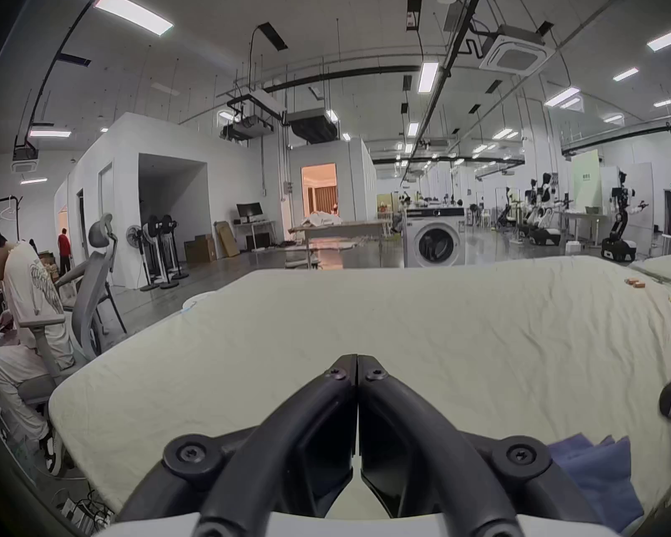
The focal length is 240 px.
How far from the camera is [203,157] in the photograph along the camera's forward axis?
4.588m

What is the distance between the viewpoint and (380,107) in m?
7.674

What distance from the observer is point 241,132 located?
552.9 cm

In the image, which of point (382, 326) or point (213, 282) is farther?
point (213, 282)

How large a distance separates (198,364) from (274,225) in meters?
6.786

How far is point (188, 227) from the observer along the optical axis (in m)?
5.200

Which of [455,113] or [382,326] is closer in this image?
[382,326]

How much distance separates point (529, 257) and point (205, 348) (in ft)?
14.507

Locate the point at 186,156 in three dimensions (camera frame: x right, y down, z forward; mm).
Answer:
(-3281, -2326, 4086)

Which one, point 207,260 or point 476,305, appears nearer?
point 476,305

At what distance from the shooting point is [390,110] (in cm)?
767.1

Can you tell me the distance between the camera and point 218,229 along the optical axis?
5181 mm

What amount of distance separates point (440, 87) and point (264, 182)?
5423 millimetres

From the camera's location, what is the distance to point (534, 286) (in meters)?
0.631

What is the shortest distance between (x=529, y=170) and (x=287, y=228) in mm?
7767

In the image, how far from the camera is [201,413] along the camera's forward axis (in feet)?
0.993

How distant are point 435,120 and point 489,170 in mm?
2824

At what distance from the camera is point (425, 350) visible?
1.454 ft

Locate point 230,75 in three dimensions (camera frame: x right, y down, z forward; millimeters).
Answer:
(-3231, -5488, 4928)

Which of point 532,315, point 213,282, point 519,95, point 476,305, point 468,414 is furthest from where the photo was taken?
point 519,95

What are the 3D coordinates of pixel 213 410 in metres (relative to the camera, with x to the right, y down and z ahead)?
(-0.203, 0.233, 0.313)

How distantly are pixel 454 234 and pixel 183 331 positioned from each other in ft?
7.307

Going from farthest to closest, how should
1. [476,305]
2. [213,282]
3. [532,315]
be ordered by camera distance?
1. [213,282]
2. [476,305]
3. [532,315]
